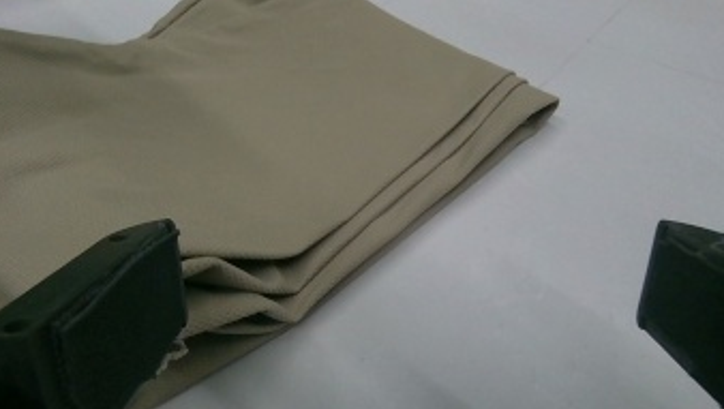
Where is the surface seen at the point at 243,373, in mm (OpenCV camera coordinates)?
(-34, 48, 131)

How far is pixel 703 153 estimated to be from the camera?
0.659 feet

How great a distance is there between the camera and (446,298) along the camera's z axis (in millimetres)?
148

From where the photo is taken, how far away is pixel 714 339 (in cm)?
7.1

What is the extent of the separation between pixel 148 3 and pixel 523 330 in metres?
0.295

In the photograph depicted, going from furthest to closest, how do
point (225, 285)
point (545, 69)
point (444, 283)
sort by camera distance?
point (545, 69) → point (444, 283) → point (225, 285)

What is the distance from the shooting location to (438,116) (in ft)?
0.671

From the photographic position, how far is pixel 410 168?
0.183 meters

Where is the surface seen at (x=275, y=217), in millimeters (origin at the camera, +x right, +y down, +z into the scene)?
(-30, 5, 163)

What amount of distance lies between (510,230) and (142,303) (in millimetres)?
130

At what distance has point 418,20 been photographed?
0.285m

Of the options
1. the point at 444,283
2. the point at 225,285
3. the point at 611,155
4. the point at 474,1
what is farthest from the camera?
the point at 474,1

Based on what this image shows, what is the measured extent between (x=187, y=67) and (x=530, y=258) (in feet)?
0.578

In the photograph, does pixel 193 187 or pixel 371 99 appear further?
pixel 371 99

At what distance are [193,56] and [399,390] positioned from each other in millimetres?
188

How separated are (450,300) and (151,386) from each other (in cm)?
9.1

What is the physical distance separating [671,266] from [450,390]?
0.233 feet

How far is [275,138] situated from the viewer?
7.65 inches

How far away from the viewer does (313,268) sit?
15.0 cm

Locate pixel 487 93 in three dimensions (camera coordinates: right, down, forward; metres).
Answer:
(0.057, -0.050, 0.210)

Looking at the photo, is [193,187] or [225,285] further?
[193,187]

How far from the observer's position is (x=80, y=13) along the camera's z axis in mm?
288

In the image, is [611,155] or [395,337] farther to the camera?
[611,155]
